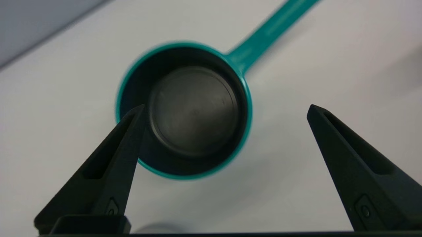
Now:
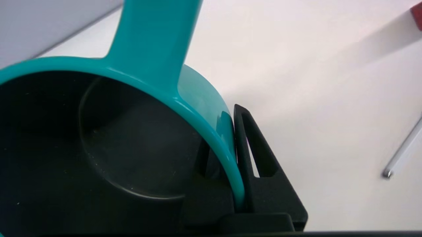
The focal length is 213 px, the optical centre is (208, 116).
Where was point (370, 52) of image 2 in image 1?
[386, 84]
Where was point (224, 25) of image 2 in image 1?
hidden
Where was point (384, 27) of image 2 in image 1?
[403, 53]
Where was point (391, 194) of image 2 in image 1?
out of view
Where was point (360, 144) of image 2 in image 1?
hidden
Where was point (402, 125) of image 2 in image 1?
out of view
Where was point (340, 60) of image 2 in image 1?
[350, 96]
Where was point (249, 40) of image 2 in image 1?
hidden
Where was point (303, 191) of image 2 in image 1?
out of view
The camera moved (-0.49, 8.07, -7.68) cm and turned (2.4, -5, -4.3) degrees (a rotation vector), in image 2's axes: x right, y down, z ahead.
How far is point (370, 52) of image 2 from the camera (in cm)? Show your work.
In image 1: (386, 84)
Lens distortion: small
Without the rotation = (386, 84) rotated by (-2.4, 5, 4.3) degrees = (421, 106)
Shift in y = 106 - 52 = 54 px
Pixels from centre = 106 - 116 = -10 px
Depth = (focal length · move down - pixels from centre · move ahead) / shift = (213 · 8.07 - (-10) · (-7.68)) / 54 = (1718.91 - 76.8) / 54 = 1642.11 / 54 = 30.4 cm
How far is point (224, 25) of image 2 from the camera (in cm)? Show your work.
In image 1: hidden, so can't triangulate
Estimated depth ≈ 33.3 cm
